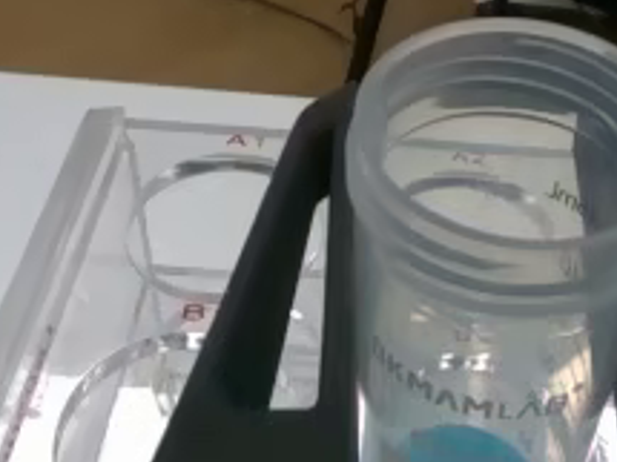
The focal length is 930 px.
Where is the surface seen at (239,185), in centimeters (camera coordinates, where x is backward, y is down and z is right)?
(-24.2, -1.2, -1.7)

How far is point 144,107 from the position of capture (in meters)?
0.266

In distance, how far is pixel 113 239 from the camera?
0.142 meters

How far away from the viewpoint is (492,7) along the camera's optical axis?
1515 millimetres

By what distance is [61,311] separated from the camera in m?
0.129

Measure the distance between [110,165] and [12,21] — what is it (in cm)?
148.1

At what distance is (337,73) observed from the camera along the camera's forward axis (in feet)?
4.724

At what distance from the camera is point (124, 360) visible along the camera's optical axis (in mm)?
139

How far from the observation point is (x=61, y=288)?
13.0 centimetres

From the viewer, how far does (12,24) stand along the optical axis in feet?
4.960

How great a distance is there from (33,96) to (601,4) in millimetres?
758

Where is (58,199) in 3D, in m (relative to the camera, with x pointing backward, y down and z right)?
(-0.134, -0.005, -0.035)

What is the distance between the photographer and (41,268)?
4.94 inches

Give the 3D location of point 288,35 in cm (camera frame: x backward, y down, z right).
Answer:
(-150.6, -32.0, -2.9)
